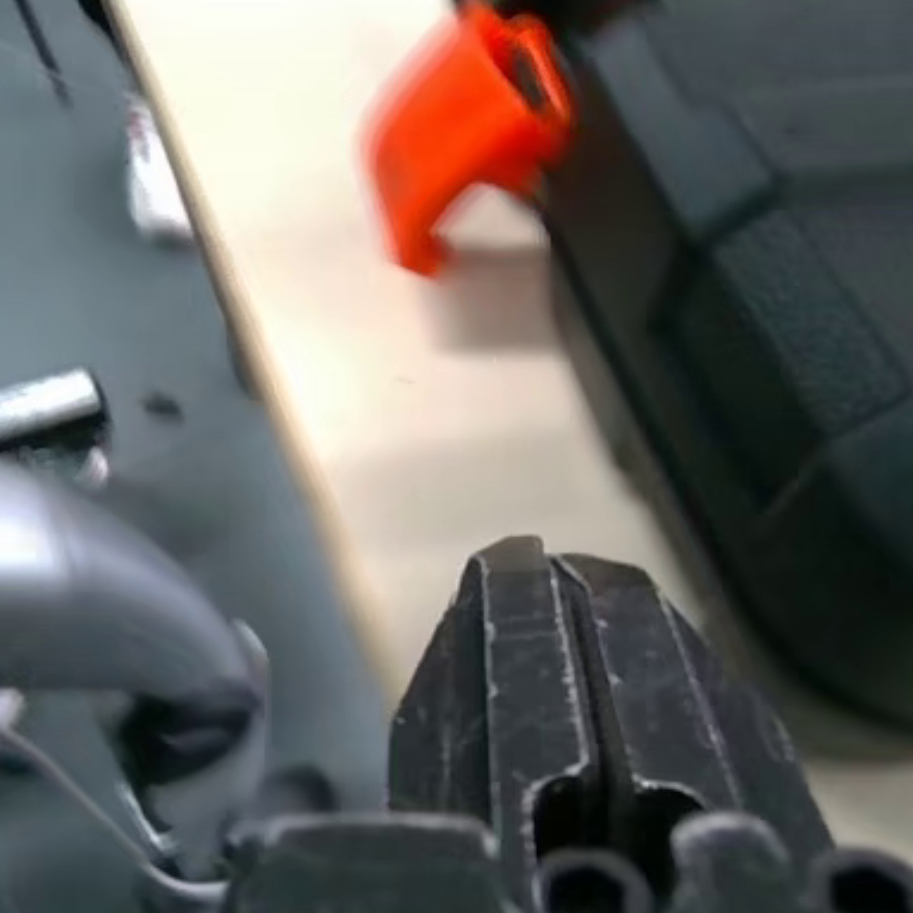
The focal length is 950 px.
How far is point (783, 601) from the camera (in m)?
0.144
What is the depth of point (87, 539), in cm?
42.7
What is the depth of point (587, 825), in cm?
6.4
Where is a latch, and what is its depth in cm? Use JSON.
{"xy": [458, 129], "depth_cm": 16.8}
